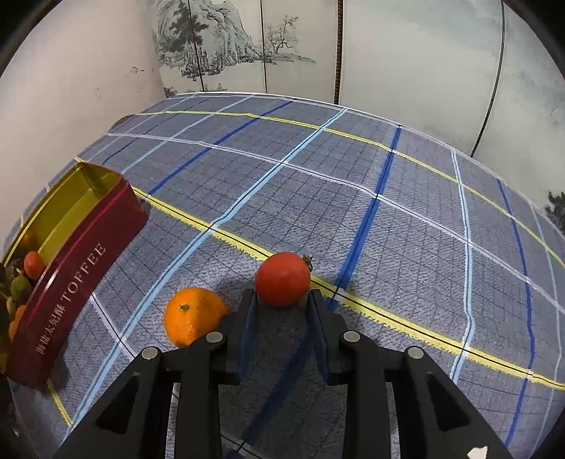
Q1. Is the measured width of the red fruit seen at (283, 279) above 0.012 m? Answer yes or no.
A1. yes

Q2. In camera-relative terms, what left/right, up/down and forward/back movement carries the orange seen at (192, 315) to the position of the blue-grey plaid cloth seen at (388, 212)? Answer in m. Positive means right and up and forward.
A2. [+0.136, +0.061, +0.074]

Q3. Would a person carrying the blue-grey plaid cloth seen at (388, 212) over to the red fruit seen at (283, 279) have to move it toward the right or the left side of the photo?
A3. left

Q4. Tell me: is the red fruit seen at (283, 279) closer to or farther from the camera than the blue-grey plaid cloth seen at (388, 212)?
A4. closer

